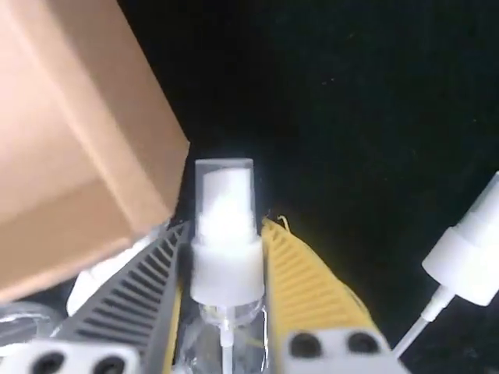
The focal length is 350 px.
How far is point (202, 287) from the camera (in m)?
0.112
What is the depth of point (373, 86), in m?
0.112
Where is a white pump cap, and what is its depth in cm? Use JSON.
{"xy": [228, 274], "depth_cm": 11.0}
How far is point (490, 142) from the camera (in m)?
0.118
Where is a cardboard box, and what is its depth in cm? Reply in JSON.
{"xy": [94, 146], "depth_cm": 6.3}
